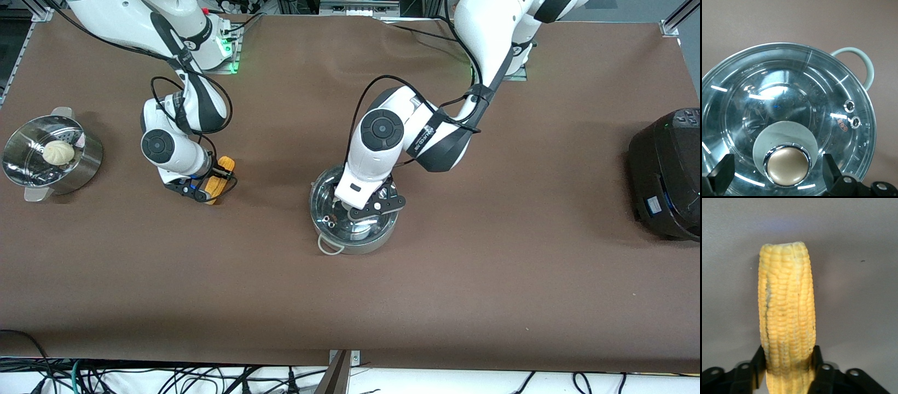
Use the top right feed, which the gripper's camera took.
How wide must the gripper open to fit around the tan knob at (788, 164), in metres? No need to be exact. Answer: About 0.04 metres.
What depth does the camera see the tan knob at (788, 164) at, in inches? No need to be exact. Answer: It's roughly 6 inches from the lens.
